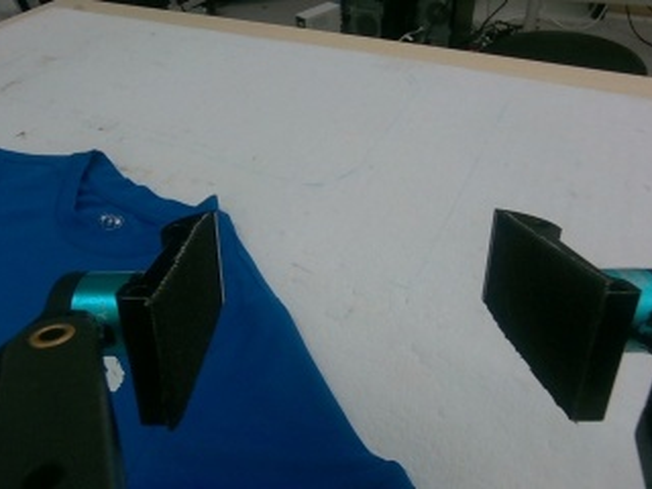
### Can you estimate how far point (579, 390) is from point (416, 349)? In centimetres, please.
13.2 centimetres

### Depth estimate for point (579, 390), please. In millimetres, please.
81 millimetres

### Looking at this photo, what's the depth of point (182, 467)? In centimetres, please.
17.1 centimetres

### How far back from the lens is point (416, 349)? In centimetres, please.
21.1 centimetres

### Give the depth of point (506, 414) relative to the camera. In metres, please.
0.187 metres

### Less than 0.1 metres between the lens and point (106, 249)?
no

